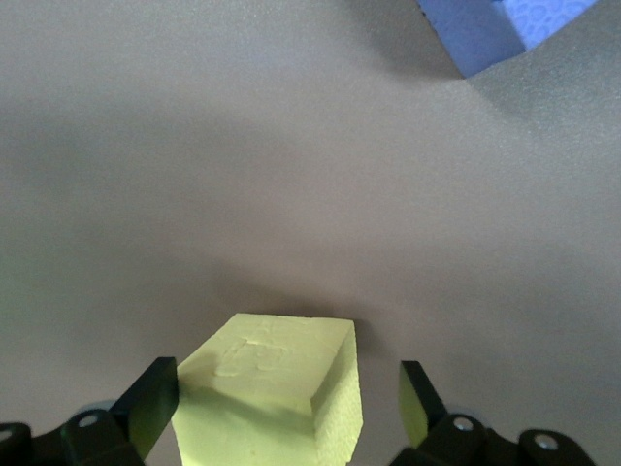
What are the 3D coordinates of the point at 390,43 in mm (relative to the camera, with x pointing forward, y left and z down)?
(151, -31, -78)

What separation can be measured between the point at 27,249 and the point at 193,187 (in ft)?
0.330

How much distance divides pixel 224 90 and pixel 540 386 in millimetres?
207

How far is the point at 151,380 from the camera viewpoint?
0.129m

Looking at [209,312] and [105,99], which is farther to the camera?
[209,312]

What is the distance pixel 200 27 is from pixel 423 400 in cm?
16.7

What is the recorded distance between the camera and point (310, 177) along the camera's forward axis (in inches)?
6.68

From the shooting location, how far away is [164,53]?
161 mm

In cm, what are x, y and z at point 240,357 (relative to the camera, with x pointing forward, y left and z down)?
(15.6, 3.0, 5.0)

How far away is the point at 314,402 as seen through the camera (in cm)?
13.1

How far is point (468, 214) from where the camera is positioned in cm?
16.7

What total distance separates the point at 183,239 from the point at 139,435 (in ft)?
0.302

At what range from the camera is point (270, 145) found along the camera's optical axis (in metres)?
0.168

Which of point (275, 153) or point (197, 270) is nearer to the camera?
point (275, 153)

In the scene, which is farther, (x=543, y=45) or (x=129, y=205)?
(x=129, y=205)

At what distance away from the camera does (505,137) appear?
0.511 feet

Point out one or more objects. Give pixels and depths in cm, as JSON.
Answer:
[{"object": "yellow cube", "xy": [277, 388], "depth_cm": 13.6}]

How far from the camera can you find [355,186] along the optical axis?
169 mm
